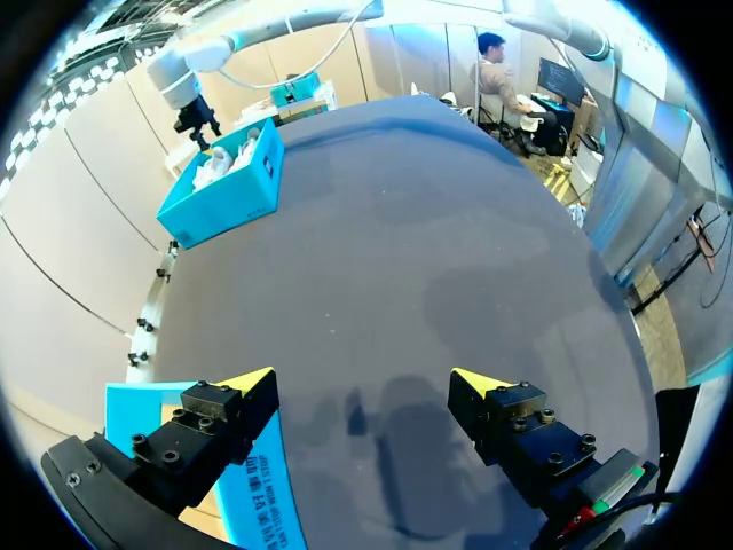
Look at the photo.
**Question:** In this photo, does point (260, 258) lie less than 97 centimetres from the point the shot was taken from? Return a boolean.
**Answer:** True

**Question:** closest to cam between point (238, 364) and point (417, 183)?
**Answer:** Point (238, 364)

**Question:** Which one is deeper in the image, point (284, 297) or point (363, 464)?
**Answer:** Point (284, 297)

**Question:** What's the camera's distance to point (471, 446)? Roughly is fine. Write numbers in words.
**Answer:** Twenty-three centimetres

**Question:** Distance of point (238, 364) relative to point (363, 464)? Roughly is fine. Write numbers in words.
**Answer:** Twenty-four centimetres

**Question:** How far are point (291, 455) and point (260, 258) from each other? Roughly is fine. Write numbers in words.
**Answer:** Thirty-six centimetres

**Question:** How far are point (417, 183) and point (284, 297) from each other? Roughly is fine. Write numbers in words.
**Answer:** Thirty-six centimetres

